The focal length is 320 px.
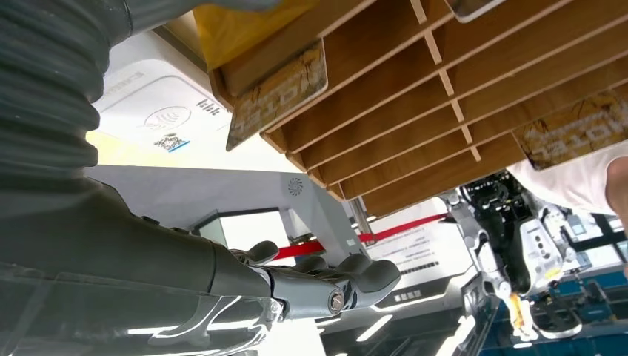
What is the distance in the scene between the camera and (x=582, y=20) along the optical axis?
15.8 centimetres

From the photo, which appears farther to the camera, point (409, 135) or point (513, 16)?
point (409, 135)

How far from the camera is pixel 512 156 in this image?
230 millimetres

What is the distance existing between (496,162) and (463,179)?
0.025 m

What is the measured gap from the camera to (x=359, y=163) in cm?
22.7

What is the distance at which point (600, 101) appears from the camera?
0.187 metres

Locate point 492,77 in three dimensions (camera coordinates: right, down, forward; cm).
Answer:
(9.8, -5.7, 17.4)

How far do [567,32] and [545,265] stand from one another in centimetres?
204.3

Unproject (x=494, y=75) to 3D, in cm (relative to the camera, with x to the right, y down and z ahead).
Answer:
(9.9, -5.9, 17.4)

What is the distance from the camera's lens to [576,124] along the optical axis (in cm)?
19.0

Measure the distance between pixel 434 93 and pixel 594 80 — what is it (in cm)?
9.6

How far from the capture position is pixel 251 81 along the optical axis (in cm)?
16.4

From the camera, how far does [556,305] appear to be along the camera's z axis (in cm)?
179.8

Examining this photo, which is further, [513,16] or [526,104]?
[526,104]

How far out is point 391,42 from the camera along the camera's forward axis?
0.157 meters

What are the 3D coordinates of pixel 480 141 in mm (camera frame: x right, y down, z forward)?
(113, -28, 215)

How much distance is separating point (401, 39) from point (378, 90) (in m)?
0.033

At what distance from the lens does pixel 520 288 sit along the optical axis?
1.760 meters
